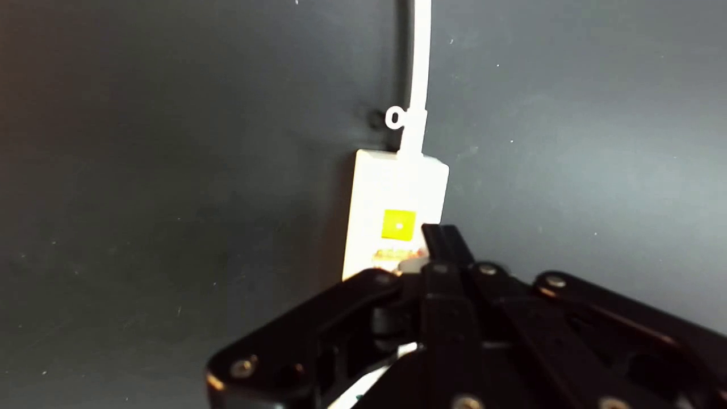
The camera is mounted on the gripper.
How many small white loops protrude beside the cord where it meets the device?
There is one small white loop beside the cord.
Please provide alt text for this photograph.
A black robotic gripper is positioned over a white corded device with a yellow square on it, lying on a dark surface.
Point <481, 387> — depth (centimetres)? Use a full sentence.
From the viewpoint of this photo, point <481, 387> is 7 cm away.
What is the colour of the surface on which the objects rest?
The surface is dark grey, nearly black.
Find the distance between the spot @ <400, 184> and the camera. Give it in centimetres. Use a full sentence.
In camera coordinates, the spot @ <400, 184> has a depth of 25 cm.
